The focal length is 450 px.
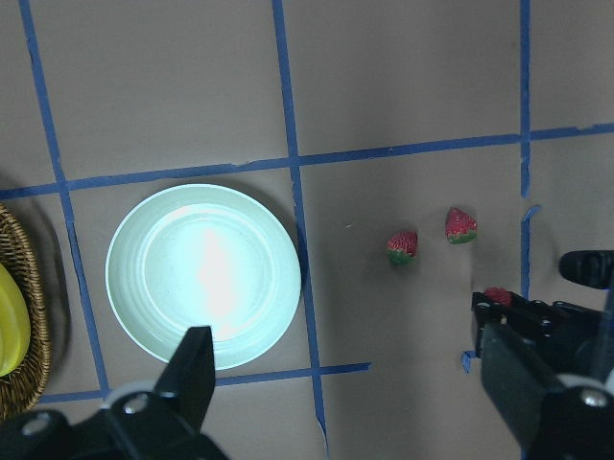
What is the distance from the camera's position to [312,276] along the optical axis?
0.482 meters

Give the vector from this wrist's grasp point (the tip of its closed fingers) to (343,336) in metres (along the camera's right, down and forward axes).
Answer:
(0.021, 0.082, 0.338)

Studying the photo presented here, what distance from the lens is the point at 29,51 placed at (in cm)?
42.8

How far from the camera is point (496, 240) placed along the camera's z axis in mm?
480

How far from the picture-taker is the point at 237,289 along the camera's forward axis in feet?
1.561

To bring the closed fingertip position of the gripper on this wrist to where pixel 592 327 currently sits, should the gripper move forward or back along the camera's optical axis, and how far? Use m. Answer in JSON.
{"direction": "forward", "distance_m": 0.143}

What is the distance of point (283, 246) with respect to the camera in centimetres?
45.7

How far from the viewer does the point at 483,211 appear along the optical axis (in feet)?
1.553

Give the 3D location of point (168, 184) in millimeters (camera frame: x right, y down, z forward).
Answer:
(-149, -45, 457)

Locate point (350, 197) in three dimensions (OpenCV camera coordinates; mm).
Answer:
(37, -32, 466)

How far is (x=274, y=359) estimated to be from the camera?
500 millimetres

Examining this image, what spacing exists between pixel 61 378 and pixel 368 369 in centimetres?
34.3

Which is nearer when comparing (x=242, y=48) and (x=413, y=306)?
(x=242, y=48)

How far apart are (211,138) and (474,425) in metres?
0.439

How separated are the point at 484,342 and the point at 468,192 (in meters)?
0.350

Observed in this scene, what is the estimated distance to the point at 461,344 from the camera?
50.4cm

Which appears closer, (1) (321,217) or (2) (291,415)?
(1) (321,217)

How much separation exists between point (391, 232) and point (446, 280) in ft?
0.268

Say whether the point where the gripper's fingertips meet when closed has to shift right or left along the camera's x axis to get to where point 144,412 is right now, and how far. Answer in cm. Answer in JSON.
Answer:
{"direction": "left", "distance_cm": 4.8}

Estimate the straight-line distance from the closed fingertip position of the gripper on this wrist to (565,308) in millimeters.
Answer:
271

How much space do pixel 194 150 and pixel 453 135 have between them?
0.263 meters

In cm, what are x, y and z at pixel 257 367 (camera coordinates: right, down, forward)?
(-6.4, 15.6, 50.2)

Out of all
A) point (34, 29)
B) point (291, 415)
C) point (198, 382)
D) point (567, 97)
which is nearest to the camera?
point (198, 382)

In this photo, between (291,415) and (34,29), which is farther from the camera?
(291,415)

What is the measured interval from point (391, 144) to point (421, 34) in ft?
0.353

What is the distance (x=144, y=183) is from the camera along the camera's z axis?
0.456m

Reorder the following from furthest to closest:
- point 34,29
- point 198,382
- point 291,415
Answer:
point 291,415 > point 34,29 > point 198,382
